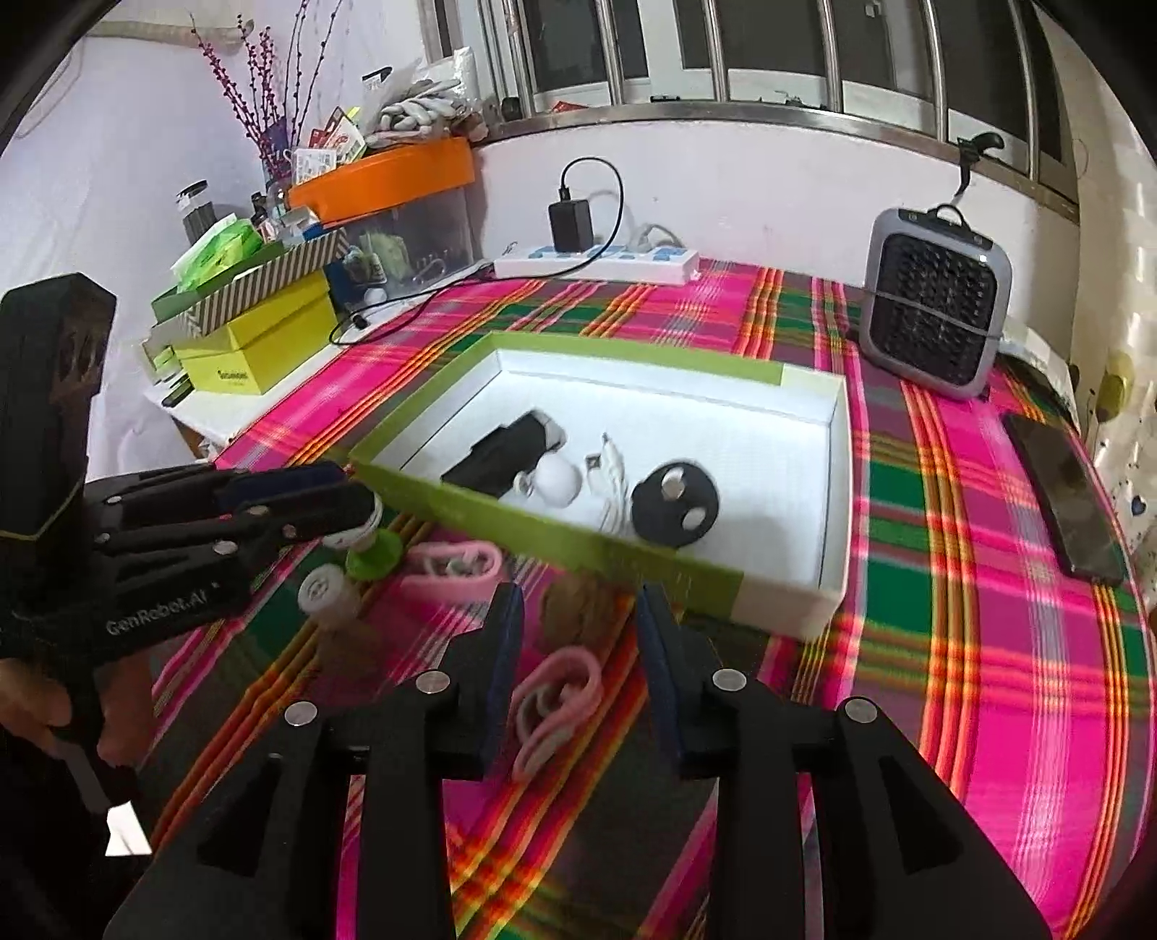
Q: How wide does the pink clip at (443, 588) measure?
A. 5.7 cm
B. 1.3 cm
C. 2.7 cm
A: C
Q: closest to cam between the pink clip at (443, 588) and the orange-lidded bin?
A. the orange-lidded bin
B. the pink clip
A: B
